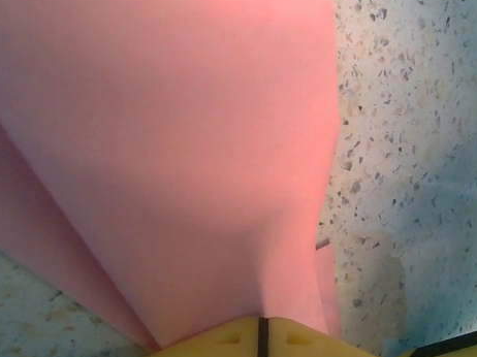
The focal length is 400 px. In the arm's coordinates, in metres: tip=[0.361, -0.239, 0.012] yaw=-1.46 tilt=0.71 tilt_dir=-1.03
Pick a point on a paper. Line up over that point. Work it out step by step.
Paper: at (165, 128)
Where the gripper would land: (259, 335)
Error right in the picture: about -0.022 m
Error up in the picture: about 0.049 m
Picture right, in the arm's axes = (cos(yaw), sin(yaw)) = (cos(-1.46), sin(-1.46)) = (0.111, -0.994)
Picture up, in the arm's axes = (-sin(yaw), cos(yaw)) = (0.994, 0.111)
Move = error right * picture right + error up * picture up = -0.022 * (0.111, -0.994) + 0.049 * (0.994, 0.111) = (0.046, 0.027) m
Goal = tip + move = (0.361, -0.239) + (0.046, 0.027) = (0.407, -0.212) m
Distance to move = sqrt(0.046^2 + 0.027^2) = 0.053 m
Lined up before the move (within 0.02 m)? 0.053 >= 0.02, so no
